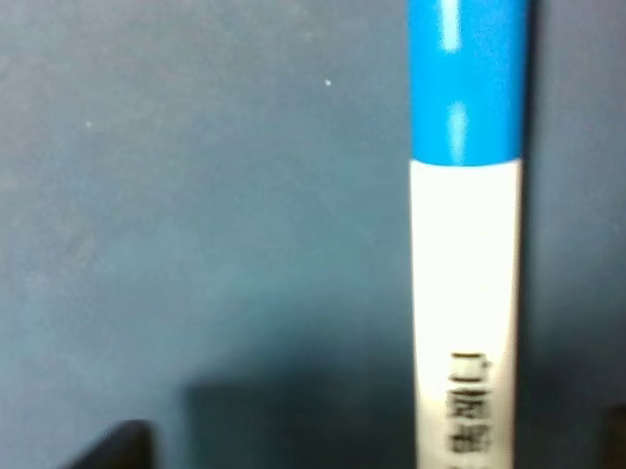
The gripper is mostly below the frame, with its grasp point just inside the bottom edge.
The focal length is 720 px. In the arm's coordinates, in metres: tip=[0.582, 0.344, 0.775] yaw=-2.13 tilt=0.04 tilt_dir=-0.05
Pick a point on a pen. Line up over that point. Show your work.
Pen: at (466, 298)
Spot straight below the gripper: (366, 431)
Offset right in the picture: about 0.015 m
Offset up in the picture: about 0.032 m
Picture right, in the arm's axes = (cos(yaw), sin(yaw)) = (cos(-2.13), sin(-2.13)) = (-0.531, -0.848)
Picture up, in the arm's axes = (-sin(yaw), cos(yaw)) = (0.848, -0.531)
Move = offset right * picture right + offset up * picture up = 0.015 * (-0.531, -0.848) + 0.032 * (0.848, -0.531) = (0.019, -0.030) m
Target = tip + move = (0.582, 0.344) + (0.019, -0.030) = (0.601, 0.314) m
Length of the move = sqrt(0.019^2 + (-0.030)^2) = 0.036 m
Lined up to begin with (within 0.02 m)? 0.036 >= 0.02, so no
